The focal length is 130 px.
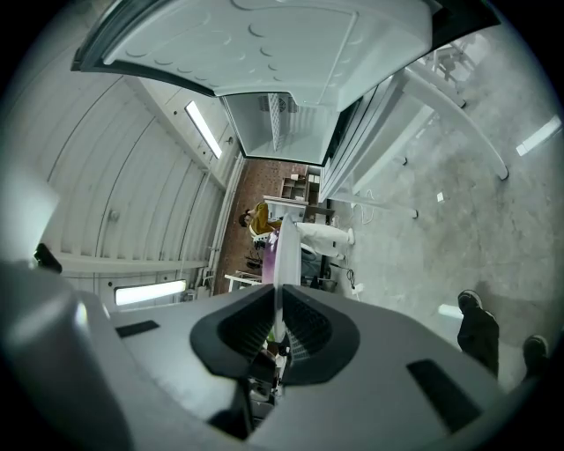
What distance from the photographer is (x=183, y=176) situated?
2.01 meters

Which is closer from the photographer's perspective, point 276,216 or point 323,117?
point 323,117

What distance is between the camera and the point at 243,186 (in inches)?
140.43

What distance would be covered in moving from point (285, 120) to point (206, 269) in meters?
3.19

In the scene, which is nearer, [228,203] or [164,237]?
[164,237]

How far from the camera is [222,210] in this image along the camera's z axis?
9.931ft

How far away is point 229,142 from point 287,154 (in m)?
2.74

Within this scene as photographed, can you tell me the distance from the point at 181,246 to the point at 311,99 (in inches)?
116.09

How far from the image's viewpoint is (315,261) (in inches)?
102.73

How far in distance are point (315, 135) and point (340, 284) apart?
6.837ft

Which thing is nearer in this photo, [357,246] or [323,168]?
[323,168]

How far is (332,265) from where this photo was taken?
92.60 inches

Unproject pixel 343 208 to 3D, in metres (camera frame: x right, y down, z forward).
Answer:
(1.135, -0.269, 2.324)

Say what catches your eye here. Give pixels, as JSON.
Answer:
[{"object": "plate", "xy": [283, 243]}, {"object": "eggplant", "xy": [271, 258]}]

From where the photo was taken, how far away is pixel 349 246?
1.88m

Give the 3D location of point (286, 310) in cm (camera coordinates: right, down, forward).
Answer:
(0.4, 7.3, 9.9)

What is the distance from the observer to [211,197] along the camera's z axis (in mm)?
3005

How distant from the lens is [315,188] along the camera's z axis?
3208 mm
